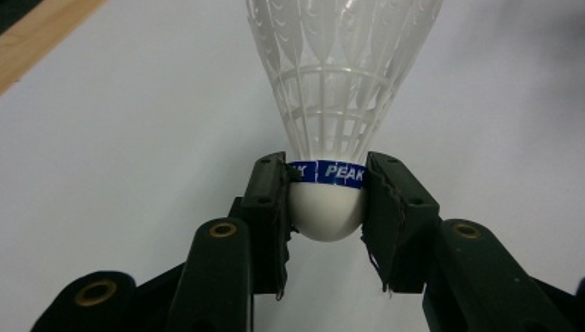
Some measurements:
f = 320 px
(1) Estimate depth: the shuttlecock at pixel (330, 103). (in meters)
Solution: The shuttlecock at pixel (330, 103) sits about 0.083 meters away.
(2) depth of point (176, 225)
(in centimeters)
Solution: About 16.2 centimeters.
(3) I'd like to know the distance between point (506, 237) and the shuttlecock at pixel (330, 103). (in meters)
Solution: Just about 0.119 meters.
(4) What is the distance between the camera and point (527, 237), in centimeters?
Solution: Close to 14.4 centimeters.
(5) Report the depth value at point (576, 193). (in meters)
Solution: About 0.151 meters.
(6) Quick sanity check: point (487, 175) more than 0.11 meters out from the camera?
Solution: Yes.
